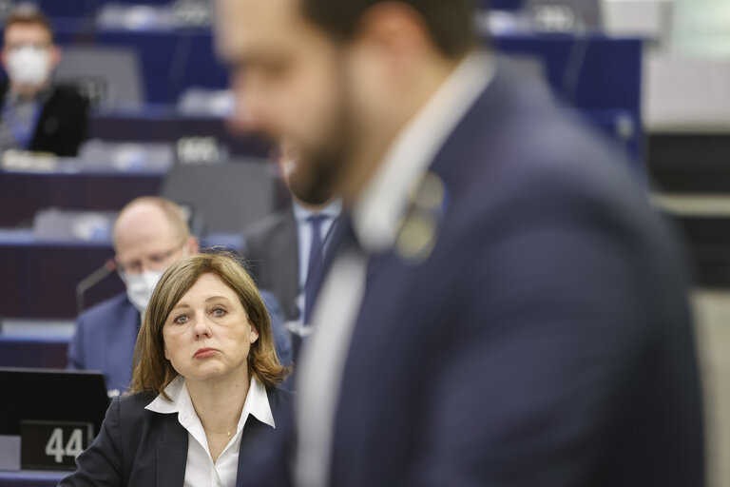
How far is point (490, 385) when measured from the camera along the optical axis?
1437mm

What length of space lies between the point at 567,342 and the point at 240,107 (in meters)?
0.44

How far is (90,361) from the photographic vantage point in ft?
21.3

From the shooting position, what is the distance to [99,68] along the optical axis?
555 inches

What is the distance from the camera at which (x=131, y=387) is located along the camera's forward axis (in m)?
4.88

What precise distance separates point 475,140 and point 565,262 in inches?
8.7

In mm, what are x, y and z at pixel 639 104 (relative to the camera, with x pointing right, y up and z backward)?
(1772, 900, -14586)

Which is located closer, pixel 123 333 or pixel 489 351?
pixel 489 351

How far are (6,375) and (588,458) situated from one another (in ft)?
12.5

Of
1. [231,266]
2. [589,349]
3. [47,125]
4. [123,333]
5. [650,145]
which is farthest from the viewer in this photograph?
[650,145]

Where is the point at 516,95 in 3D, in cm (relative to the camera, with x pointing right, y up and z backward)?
(11, 11, -168)

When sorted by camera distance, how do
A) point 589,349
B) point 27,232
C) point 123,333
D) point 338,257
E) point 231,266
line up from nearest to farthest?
point 589,349 → point 338,257 → point 231,266 → point 123,333 → point 27,232

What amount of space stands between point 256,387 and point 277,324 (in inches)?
35.4

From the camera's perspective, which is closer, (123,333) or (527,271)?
(527,271)

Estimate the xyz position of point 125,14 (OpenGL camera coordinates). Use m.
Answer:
(-1.73, 1.66, -16.37)

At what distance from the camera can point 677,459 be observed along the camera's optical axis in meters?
1.53

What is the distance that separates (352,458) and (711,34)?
19537mm

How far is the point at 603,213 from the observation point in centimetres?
147

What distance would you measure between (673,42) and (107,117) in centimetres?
888

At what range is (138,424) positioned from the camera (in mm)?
4687

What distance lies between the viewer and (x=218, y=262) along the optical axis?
4836mm

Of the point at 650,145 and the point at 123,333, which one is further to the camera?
the point at 650,145

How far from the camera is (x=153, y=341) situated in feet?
15.7
